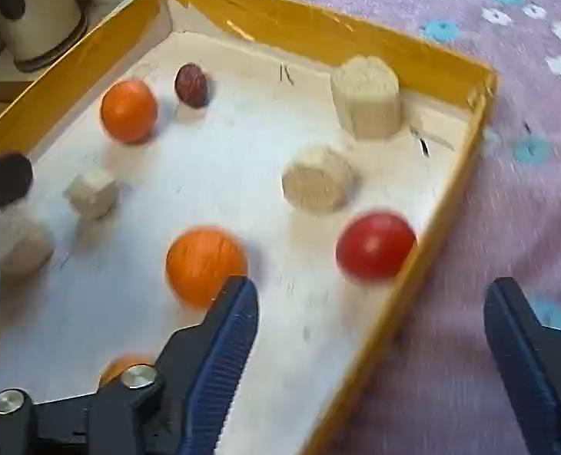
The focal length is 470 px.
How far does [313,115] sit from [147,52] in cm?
13.5

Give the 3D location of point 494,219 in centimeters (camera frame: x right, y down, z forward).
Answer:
(9.6, -0.2, 19.9)

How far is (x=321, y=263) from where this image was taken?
0.205 meters

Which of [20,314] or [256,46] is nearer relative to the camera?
[20,314]

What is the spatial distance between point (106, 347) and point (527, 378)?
17.7cm

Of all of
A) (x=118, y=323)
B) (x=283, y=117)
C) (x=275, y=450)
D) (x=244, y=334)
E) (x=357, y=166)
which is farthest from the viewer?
(x=283, y=117)

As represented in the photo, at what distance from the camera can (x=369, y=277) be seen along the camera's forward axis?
0.185 metres

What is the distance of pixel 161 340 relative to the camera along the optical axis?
19.9cm

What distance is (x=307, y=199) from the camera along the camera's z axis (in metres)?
0.213

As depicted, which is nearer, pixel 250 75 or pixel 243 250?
pixel 243 250

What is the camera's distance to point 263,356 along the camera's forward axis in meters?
0.189

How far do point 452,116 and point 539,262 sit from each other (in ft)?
0.301

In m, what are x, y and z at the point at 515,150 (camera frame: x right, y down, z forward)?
(0.117, -0.037, 0.213)

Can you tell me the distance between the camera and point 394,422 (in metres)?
0.167

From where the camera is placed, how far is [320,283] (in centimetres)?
20.1

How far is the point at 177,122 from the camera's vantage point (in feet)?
0.860

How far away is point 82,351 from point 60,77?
159mm

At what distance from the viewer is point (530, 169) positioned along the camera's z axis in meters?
0.203

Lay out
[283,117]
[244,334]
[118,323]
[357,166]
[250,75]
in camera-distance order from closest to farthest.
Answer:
[244,334], [118,323], [357,166], [283,117], [250,75]

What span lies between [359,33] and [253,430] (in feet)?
0.642

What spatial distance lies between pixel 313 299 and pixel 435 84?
0.405 feet

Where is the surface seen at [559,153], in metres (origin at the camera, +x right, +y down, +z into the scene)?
(0.134, -0.034, 0.199)

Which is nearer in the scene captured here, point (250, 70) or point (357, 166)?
point (357, 166)
